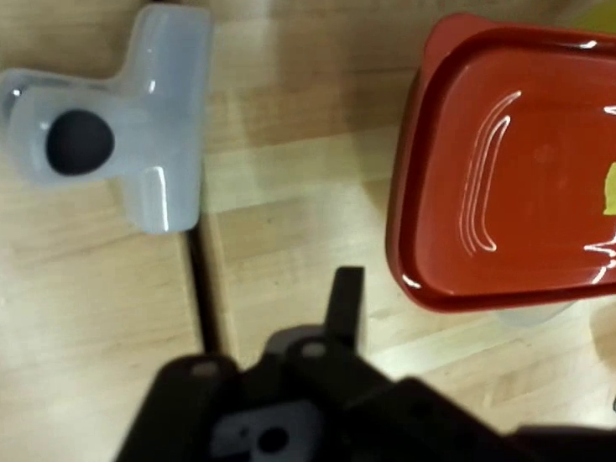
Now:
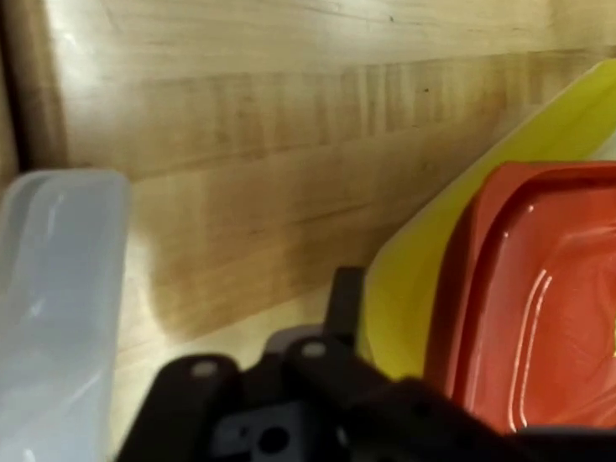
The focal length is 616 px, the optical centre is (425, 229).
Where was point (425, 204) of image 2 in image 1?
hidden
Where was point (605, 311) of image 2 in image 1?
[586, 168]
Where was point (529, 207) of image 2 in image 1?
[483, 55]
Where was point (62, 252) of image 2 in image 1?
[166, 56]
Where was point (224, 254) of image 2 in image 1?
[291, 86]
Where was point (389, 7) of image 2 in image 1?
out of view
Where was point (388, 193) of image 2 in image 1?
hidden
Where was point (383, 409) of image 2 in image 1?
on the gripper
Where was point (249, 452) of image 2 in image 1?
on the gripper
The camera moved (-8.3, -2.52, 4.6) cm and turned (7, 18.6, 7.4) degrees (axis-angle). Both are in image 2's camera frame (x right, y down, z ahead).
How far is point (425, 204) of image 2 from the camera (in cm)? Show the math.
In image 1: hidden, so can't triangulate
Depth: about 26.2 cm
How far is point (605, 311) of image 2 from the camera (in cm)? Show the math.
In image 1: (586, 168)
Lens distortion: small
Without the rotation = (586, 168) rotated by (-7, -18.6, -7.4) degrees = (378, 238)
Shift in x = 378 - 605 = -227 px
Pixels from centre = 378 - 425 = -47 px
Depth = (focal length * move right - pixels from centre * move ahead) / shift = (616 * (-8.3) - (-47) * 4.6) / (-227) = (-5112.8 - (-216.2)) / (-227) = -4896.6 / (-227) = 21.6 cm
